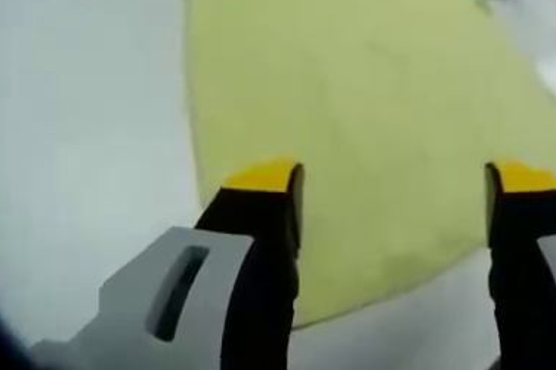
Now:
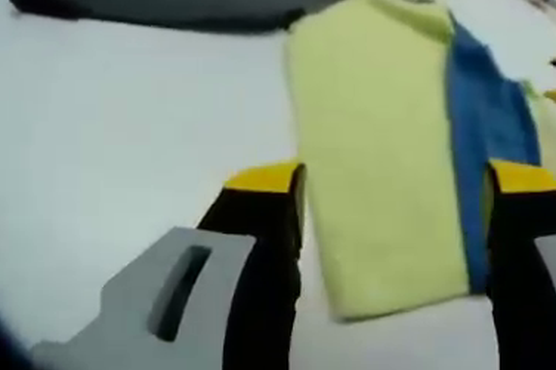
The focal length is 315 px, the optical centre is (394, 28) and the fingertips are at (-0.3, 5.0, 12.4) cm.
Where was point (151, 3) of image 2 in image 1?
out of view
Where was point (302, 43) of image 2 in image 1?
out of view
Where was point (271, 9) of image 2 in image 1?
out of view
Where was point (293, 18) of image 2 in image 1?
out of view
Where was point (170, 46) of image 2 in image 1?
out of view
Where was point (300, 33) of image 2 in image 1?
out of view
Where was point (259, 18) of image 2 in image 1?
out of view
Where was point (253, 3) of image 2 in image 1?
out of view
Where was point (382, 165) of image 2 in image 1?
[303, 96]
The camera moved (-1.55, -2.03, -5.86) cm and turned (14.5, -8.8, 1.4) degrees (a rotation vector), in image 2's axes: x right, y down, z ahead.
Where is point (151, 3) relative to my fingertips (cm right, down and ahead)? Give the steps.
In image 1: out of view, so can't triangulate
Estimated depth ≈ 21.5 cm
Right of the camera ≈ -21.4 cm
Down from the camera ≈ -2.2 cm
Offset = (right, down, depth) − fingertips = (-21.4, -2.2, 21.5) − (-0.3, 5.0, 12.4) = (-21.1, -7.2, 9.1) cm
Would the fingertips close on that exact spot? no
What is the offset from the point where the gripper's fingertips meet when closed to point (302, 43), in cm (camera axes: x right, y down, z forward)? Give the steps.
In image 1: out of view, so can't triangulate
Estimated depth ≈ 28.8 cm
Right of the camera ≈ -8.7 cm
Down from the camera ≈ 1.4 cm
Offset = (right, down, depth) − fingertips = (-8.7, 1.4, 28.8) − (-0.3, 5.0, 12.4) = (-8.4, -3.6, 16.4) cm
Would the fingertips close on that exact spot? no
